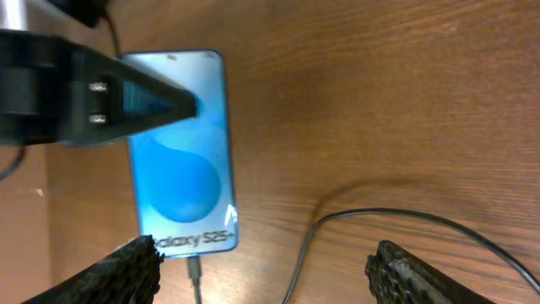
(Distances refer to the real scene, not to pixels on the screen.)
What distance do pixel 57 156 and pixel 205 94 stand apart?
27.76 inches

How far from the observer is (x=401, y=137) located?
0.701ft

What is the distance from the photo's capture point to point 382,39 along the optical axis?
0.723 ft

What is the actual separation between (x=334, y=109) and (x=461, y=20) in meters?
0.109

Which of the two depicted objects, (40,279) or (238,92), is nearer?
(238,92)

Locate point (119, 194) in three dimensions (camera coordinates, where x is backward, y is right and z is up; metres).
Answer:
(-0.499, -0.271, -0.080)

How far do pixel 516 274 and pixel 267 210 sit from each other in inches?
7.91

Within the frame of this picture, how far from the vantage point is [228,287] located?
1.093 feet

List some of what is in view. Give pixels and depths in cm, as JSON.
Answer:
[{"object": "charger", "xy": [413, 214], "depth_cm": 20.9}]

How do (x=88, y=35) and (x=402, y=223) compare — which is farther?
(x=88, y=35)

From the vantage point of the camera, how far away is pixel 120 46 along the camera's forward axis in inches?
19.17

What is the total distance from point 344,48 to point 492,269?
0.197m

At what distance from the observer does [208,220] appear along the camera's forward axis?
0.712ft

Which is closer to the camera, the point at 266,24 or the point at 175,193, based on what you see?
the point at 175,193

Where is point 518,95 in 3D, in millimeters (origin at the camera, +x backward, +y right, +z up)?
(-172, 159, 35)

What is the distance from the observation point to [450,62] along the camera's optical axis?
0.193 m

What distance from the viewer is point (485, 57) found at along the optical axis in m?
0.181

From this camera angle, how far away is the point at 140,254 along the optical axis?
0.083 m
